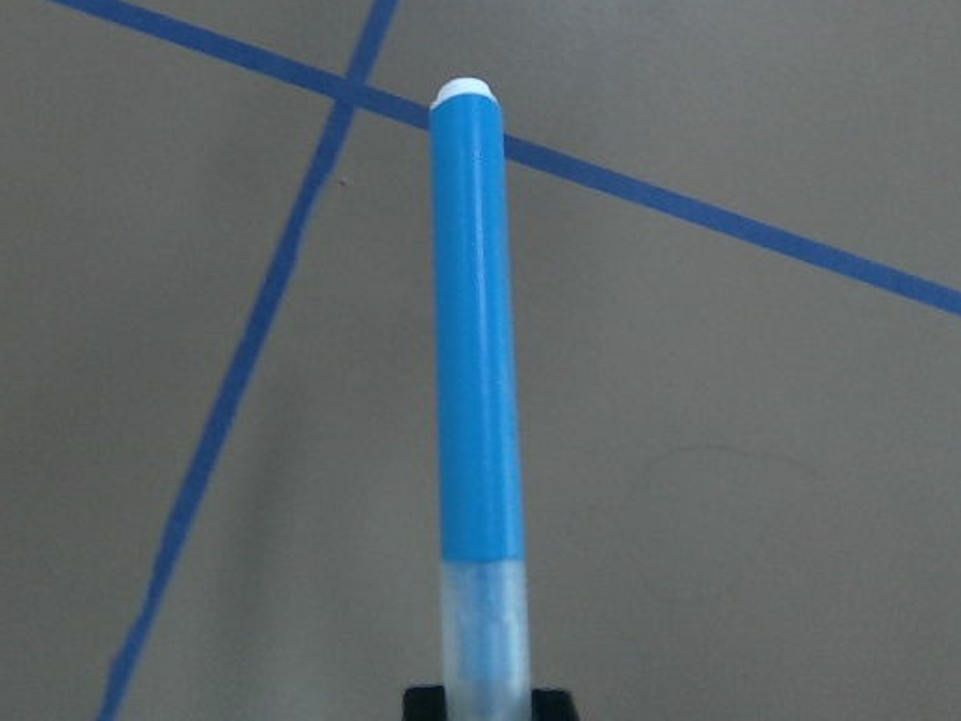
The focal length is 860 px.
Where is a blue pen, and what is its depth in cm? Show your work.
Position in the image: (484, 601)
Edge pixels: (439, 402), (514, 398)
Apparent size = √((514 - 439)² + (402 - 398)²) = 75 px
True size ≈ 1.4 cm
Depth = focal length × true size / apparent size = 860 × 1.4 / 75 = 16.1 cm
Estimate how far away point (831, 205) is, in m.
0.37
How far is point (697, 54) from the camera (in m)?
0.36
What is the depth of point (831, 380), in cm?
37.6
